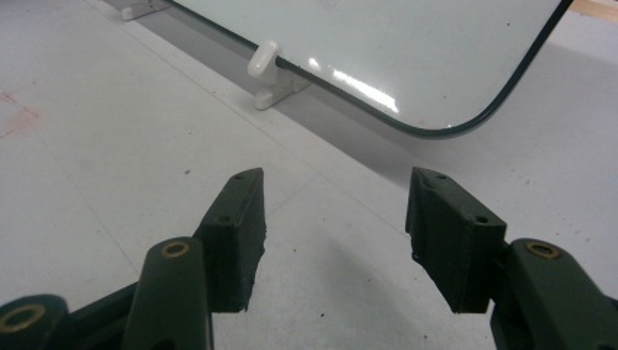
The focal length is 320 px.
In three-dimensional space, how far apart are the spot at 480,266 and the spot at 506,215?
10.0 cm
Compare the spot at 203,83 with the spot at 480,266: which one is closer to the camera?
the spot at 480,266
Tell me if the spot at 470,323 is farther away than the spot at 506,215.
no
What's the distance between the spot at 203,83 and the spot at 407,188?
14.9 cm
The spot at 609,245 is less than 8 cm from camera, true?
no
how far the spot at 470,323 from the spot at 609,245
8.1 cm
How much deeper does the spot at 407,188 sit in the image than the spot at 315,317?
3.9 cm
